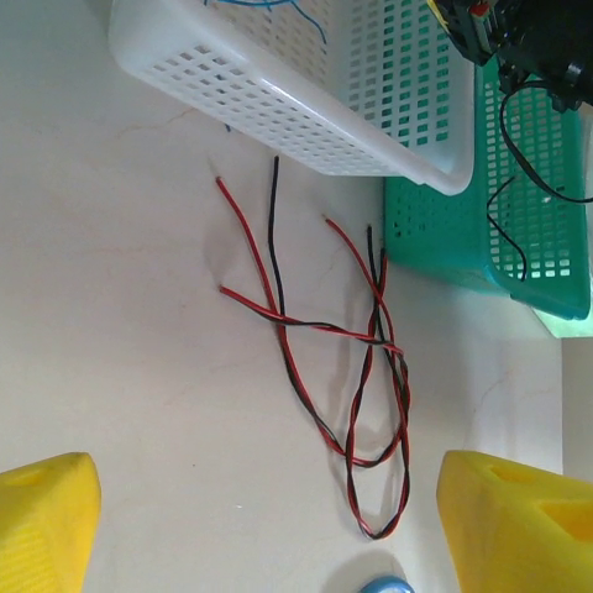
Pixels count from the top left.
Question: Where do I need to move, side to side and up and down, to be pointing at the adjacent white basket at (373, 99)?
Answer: Right 8.6 cm, up 4.6 cm

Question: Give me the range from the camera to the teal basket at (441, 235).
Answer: 37.9 cm

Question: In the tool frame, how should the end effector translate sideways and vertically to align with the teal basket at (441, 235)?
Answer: Right 13.8 cm, down 5.0 cm

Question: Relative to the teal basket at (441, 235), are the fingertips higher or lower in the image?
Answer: Lower

